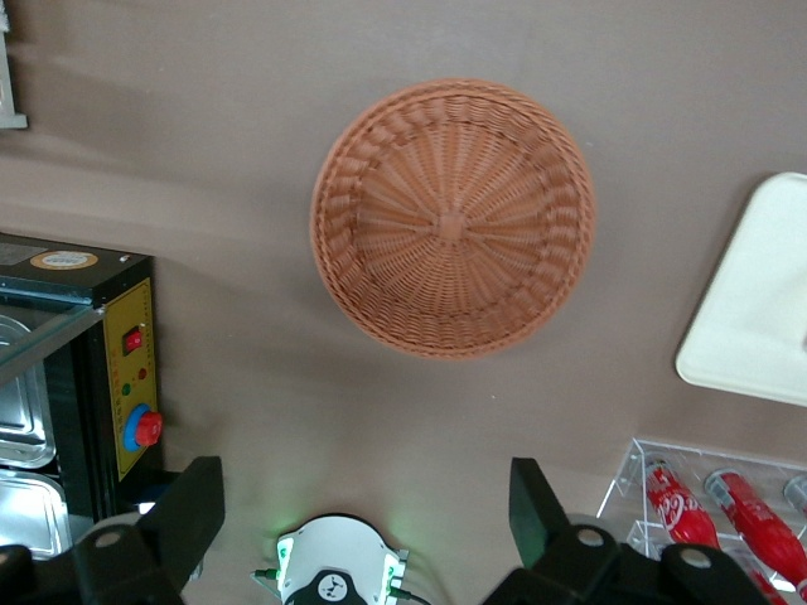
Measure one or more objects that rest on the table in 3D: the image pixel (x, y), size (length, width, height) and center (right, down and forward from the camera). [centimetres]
round wicker basket: [453, 218], [28.3, 28.1, 5.7], [5.2, -8.2, 53.3] cm

